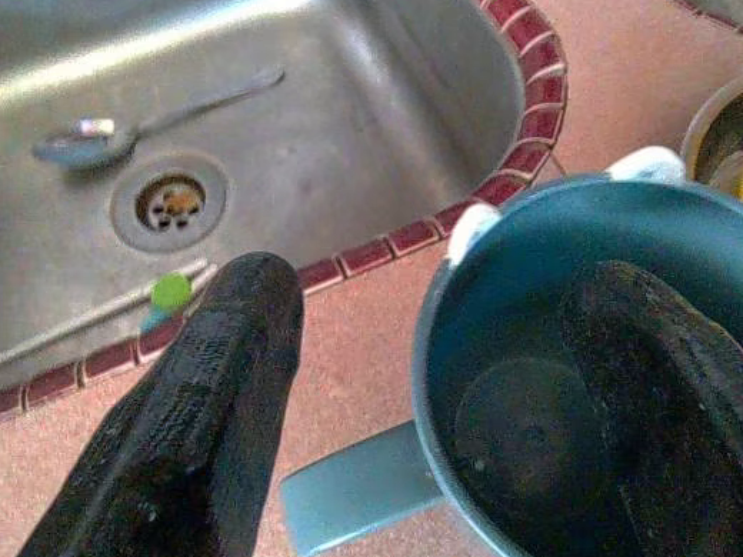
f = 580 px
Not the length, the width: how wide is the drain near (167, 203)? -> 3.2 in.
